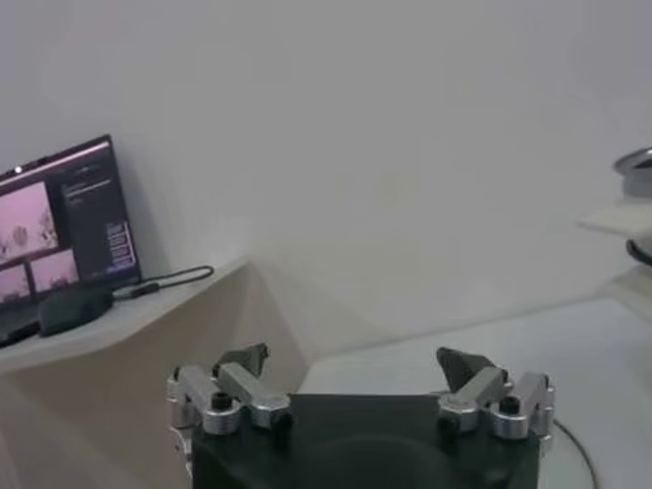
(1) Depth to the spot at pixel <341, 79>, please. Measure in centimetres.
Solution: Around 65cm
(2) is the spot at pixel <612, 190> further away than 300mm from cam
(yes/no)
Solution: Yes
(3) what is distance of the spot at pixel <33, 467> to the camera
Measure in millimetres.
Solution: Around 938mm
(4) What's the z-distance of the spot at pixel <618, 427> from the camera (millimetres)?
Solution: Around 378mm
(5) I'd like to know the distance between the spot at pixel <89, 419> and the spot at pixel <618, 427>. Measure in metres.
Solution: Around 0.91m
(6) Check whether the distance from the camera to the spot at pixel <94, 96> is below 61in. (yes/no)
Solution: Yes
